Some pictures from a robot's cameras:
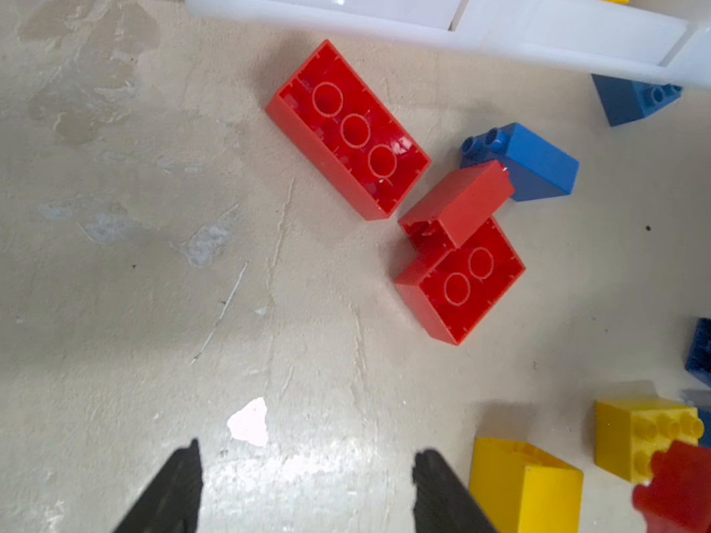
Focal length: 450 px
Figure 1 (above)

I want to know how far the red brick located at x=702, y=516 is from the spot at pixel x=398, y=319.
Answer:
0.116 meters
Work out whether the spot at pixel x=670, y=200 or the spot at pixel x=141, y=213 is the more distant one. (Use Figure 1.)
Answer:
the spot at pixel x=670, y=200
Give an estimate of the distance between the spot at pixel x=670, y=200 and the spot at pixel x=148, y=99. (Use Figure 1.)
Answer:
0.289 meters
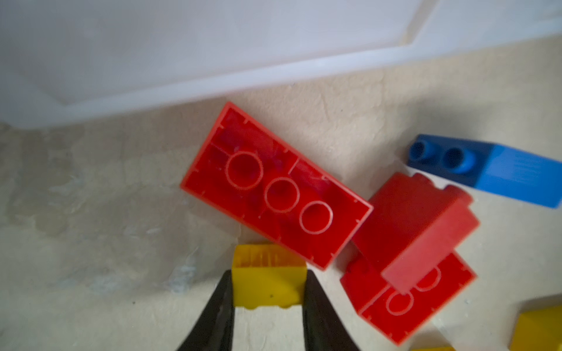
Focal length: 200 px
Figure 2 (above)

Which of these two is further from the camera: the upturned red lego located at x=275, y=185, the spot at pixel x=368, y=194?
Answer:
the spot at pixel x=368, y=194
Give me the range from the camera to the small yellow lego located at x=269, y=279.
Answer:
0.085 meters
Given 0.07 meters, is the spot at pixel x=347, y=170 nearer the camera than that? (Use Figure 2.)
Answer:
no
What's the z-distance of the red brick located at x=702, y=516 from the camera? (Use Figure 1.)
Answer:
0.166 meters
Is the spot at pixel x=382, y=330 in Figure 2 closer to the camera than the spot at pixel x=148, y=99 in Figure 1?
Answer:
yes
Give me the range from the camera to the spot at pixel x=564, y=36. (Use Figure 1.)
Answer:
0.197 meters
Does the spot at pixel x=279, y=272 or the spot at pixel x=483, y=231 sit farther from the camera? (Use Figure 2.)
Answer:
the spot at pixel x=483, y=231
